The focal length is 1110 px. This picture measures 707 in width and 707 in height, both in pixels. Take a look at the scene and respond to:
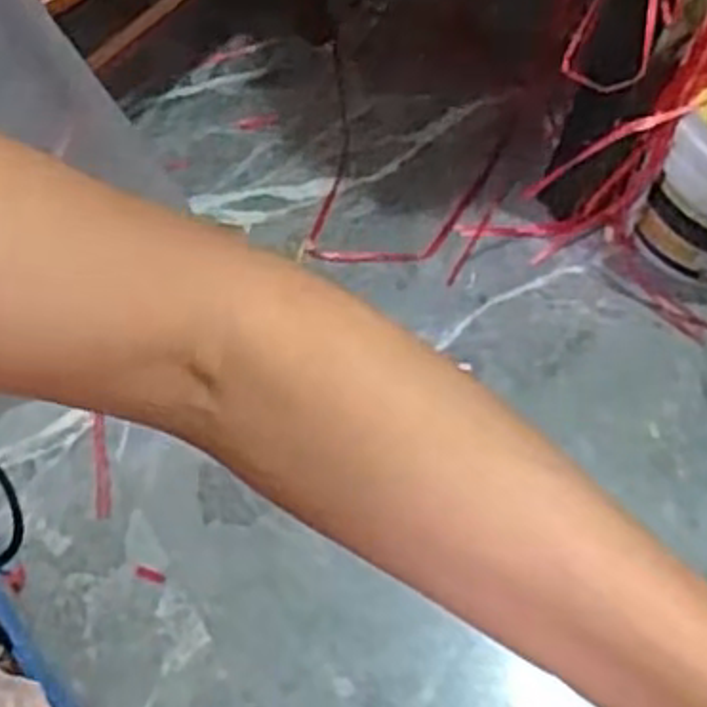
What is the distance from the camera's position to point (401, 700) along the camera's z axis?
112.9 cm

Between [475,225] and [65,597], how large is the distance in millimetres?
597

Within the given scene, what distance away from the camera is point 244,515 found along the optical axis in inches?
45.53

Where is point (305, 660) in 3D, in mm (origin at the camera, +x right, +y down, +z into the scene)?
(-50, 288, 1134)

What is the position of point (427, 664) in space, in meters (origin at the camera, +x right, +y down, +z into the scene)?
(0.066, 0.290, 1.141)

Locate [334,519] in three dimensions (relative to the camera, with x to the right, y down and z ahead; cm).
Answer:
(-0.6, 4.5, 32.7)

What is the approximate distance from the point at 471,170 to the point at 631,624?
1.036 m

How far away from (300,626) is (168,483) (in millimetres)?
188

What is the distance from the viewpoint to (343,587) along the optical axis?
1148 mm

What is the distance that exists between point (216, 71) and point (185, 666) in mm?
669

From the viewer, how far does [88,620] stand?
3.738 ft

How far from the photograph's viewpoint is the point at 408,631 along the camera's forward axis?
1.145m

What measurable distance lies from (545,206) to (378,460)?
3.269 feet

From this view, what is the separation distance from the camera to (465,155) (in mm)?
1301

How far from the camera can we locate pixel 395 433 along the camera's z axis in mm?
312

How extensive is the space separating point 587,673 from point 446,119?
106.5cm

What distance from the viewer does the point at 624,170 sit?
1.136 metres

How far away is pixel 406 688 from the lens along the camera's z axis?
113.5 cm
